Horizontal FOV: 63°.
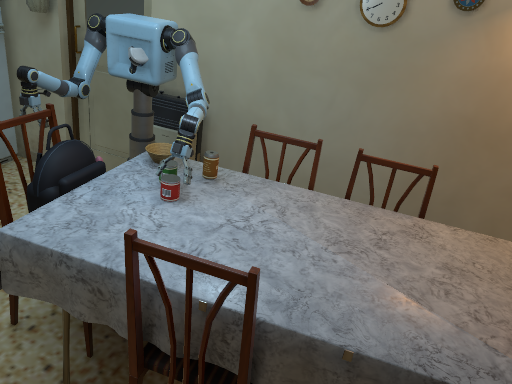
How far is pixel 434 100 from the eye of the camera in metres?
2.290

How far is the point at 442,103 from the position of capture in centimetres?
228.2

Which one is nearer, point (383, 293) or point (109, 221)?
point (383, 293)

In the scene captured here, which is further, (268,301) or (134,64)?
(134,64)

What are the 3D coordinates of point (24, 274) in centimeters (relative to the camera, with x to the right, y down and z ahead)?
(-73.5, 26.2, 132.2)

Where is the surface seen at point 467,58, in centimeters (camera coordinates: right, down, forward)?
(109.9, -69.4, 216.4)

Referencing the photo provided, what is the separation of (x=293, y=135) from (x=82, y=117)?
5.803ft

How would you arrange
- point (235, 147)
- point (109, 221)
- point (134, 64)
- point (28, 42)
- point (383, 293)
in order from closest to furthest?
point (383, 293) < point (109, 221) < point (134, 64) < point (235, 147) < point (28, 42)

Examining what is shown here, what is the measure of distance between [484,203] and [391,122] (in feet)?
2.324

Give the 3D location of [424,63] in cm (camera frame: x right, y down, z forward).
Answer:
(90.7, -69.2, 224.1)

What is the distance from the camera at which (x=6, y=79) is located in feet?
10.454

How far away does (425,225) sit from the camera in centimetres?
172.4

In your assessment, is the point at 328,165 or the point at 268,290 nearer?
the point at 268,290

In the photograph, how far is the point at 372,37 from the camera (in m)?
2.282

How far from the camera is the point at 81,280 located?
1.247 m

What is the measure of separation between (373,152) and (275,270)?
145.4 centimetres

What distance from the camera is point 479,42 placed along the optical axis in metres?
2.120

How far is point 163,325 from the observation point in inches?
47.51

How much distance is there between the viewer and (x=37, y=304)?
80.81 inches

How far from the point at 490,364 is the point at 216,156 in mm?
1220

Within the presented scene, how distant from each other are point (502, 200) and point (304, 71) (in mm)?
1351

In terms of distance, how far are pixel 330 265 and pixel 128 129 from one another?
232.7 cm

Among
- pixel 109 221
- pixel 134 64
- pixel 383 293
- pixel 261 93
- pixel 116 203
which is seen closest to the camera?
pixel 383 293
